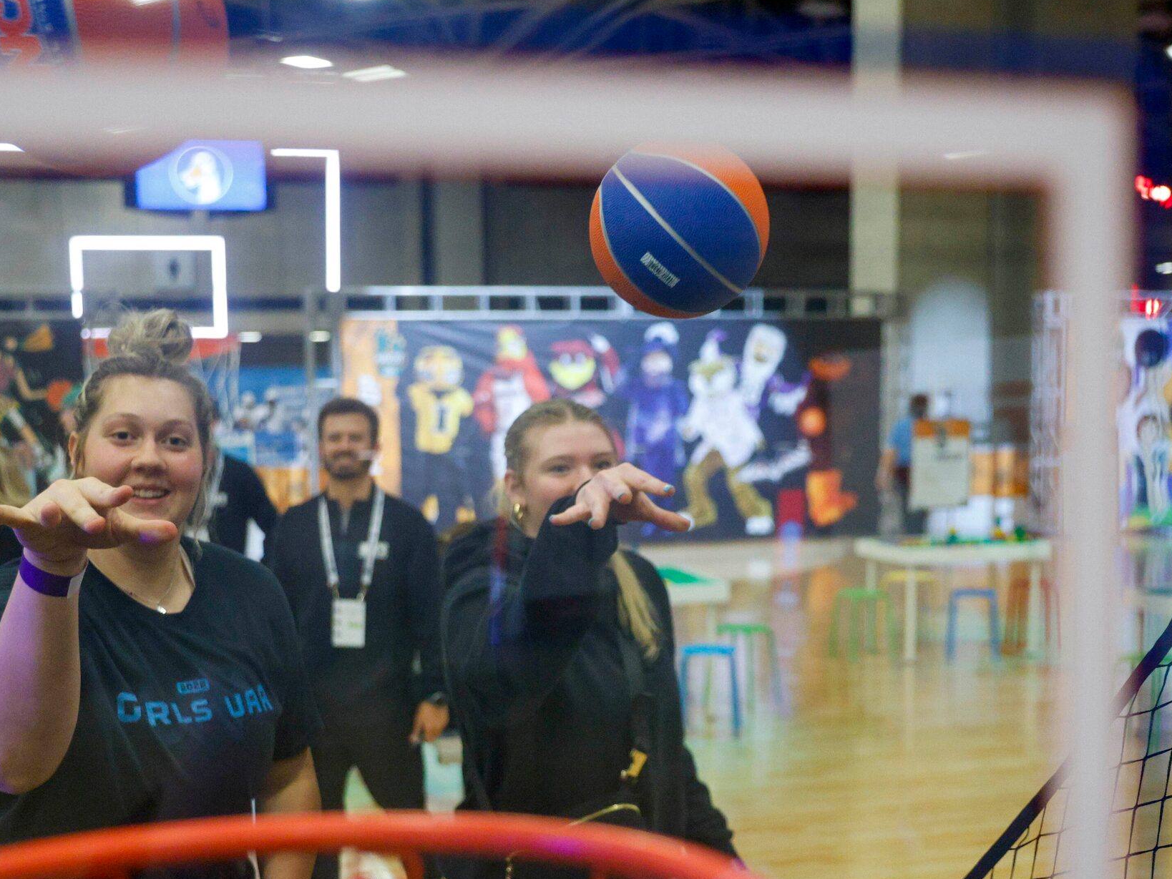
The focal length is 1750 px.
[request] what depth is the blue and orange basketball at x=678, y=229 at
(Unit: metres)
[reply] 1.82 metres
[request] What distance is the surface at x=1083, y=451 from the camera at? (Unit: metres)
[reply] 1.59 metres
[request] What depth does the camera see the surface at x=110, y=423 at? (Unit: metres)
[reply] 1.70 metres
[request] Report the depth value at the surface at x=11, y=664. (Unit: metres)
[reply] 1.59 metres
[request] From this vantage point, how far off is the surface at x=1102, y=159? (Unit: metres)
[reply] 1.55 metres
